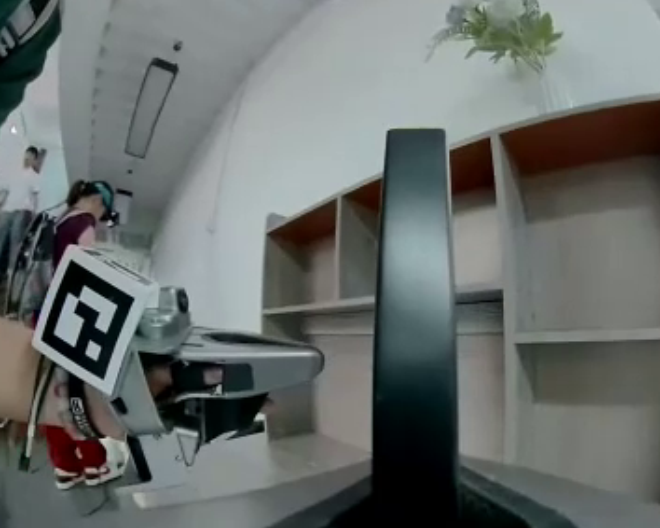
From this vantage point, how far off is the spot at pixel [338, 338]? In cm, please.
71.1cm
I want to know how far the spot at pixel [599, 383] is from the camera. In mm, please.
255mm
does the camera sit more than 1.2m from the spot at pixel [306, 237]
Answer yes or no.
No
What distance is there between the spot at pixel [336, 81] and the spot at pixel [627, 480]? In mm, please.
1349mm
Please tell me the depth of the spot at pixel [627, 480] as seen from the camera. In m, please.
0.178m
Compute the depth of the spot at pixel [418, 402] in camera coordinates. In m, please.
0.073m
